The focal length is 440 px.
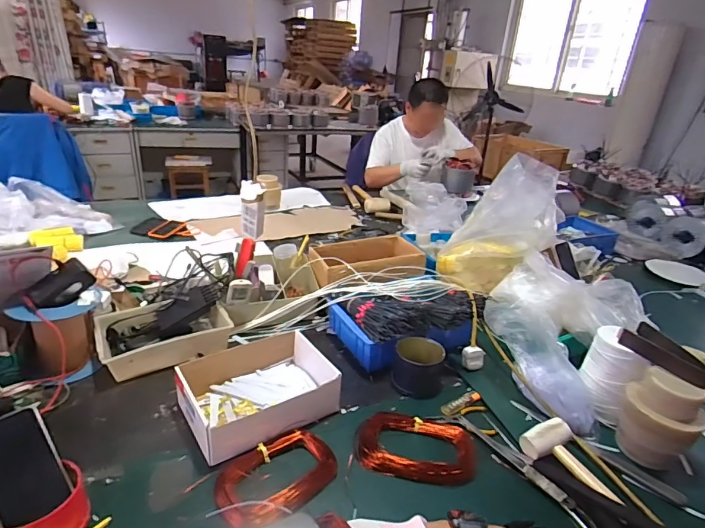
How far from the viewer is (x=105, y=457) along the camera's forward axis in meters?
0.670

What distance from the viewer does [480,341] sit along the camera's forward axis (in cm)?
100.1

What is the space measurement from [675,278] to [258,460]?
156.5cm

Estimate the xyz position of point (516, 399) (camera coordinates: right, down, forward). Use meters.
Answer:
(0.325, 0.270, 0.868)

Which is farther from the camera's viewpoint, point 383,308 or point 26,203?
point 26,203

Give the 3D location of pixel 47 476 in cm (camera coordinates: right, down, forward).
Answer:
(-39.1, 27.3, 56.2)

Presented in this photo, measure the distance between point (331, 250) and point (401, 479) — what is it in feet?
2.020

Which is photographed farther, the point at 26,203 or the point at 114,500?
the point at 26,203

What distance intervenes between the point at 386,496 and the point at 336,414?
18.8 cm

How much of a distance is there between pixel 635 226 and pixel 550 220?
36.96 inches

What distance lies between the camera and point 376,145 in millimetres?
2430

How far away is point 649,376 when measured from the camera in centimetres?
71.7

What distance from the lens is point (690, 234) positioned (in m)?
1.727

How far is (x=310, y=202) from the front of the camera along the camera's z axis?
6.298 feet

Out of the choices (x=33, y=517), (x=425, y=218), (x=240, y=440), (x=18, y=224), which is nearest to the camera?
(x=33, y=517)

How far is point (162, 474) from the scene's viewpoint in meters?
0.655

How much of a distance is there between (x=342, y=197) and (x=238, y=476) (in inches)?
62.76

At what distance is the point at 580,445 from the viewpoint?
2.471 ft

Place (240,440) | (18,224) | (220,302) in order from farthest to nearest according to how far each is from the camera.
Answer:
1. (18,224)
2. (220,302)
3. (240,440)

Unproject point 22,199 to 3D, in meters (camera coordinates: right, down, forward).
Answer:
(-0.992, -0.194, 1.317)

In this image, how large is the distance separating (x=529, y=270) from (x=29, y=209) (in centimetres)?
144.4

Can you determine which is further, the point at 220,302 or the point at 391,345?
the point at 220,302

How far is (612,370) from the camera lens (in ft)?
2.573
